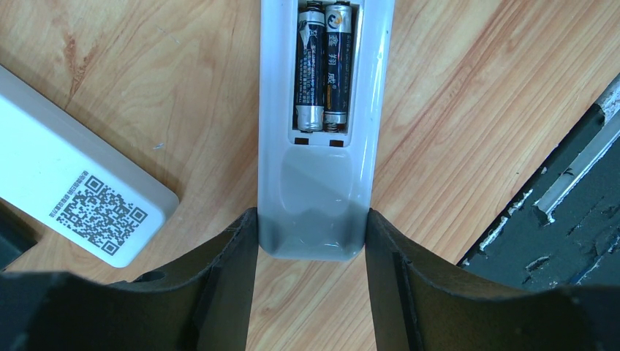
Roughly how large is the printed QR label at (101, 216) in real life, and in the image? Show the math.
Actual span ~ 2.8 cm
Opposite edges: (67, 192), (129, 236)
Span in the image = sqrt((129 - 67)**2 + (236 - 192)**2) = 76 px
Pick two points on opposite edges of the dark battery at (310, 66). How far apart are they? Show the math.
Actual span ~ 1.0 cm
Opposite edges: (295, 66), (323, 66)
Span in the image = 323 - 295 = 28 px
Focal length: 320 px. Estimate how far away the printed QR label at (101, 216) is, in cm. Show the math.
Distance from the camera = focal length * actual span / span in the image = 320 * 2.8 / 76 = 11.8 cm
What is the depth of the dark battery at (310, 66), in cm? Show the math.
Distance from the camera = focal length * actual span / span in the image = 320 * 1.0 / 28 = 11.4 cm
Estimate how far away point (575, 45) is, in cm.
14.2
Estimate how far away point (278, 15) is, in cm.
11.1
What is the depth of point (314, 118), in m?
0.12
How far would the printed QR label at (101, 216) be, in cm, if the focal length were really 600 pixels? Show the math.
Distance from the camera = focal length * actual span / span in the image = 600 * 2.8 / 76 = 22.1 cm
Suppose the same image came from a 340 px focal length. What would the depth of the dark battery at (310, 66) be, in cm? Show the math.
Distance from the camera = focal length * actual span / span in the image = 340 * 1.0 / 28 = 12.1 cm
